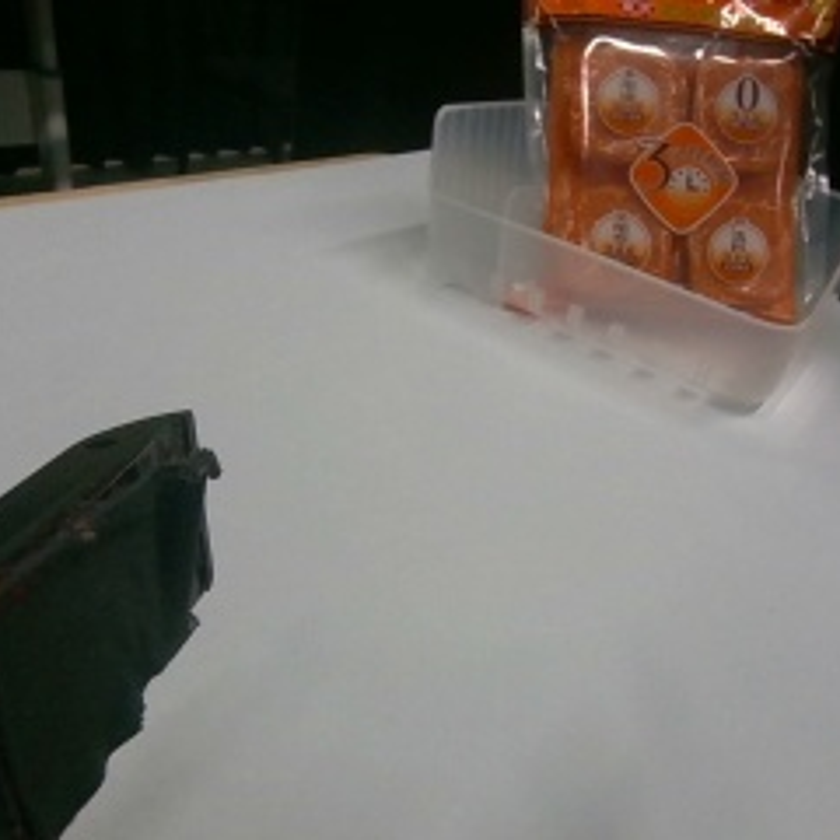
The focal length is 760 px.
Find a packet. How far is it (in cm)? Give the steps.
Position in the image: (673, 85)
Edge pixels: (547, 161), (820, 161)
Apparent size = 820 - 547 = 273 px
Actual size ≈ 14.5 cm
Depth = focal length × actual size / apparent size = 760 × 14.5 / 273 = 40.4 cm
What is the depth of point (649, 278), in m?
0.372
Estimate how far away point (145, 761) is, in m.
0.178
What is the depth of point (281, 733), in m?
0.191
